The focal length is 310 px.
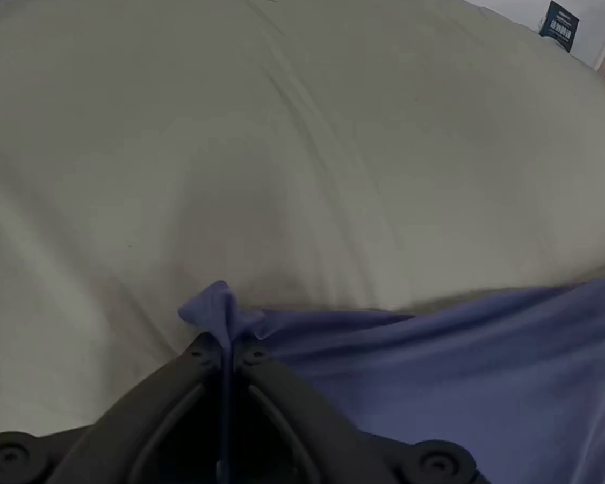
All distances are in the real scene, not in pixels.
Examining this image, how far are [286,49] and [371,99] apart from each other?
8.6 centimetres

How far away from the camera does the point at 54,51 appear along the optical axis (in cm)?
18.6

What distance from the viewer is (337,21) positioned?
0.884 feet

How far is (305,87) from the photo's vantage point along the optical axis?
19.0 cm

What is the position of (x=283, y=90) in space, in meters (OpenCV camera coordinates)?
(-0.009, -0.099, 0.185)

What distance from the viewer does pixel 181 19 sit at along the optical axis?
23.4cm

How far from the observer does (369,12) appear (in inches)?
12.07

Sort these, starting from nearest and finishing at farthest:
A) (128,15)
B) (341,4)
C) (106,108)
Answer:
(106,108)
(128,15)
(341,4)

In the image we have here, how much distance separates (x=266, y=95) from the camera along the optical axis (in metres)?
0.179

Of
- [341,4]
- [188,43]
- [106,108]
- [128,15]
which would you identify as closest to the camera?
[106,108]

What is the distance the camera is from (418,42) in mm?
277

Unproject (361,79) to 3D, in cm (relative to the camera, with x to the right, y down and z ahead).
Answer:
(5.0, -11.9, 20.7)

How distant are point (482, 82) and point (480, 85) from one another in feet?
0.042

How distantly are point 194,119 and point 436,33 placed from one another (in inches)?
13.49

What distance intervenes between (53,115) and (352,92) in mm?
211

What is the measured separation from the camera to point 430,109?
0.204 metres

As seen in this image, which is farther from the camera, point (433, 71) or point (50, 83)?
point (433, 71)

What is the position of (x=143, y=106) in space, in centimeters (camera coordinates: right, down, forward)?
(-9.7, -8.5, 15.9)

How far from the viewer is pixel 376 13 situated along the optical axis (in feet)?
1.018

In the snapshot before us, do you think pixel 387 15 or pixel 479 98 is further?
pixel 387 15

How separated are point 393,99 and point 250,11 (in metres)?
0.192

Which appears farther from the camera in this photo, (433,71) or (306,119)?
(433,71)

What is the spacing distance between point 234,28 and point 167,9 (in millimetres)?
110
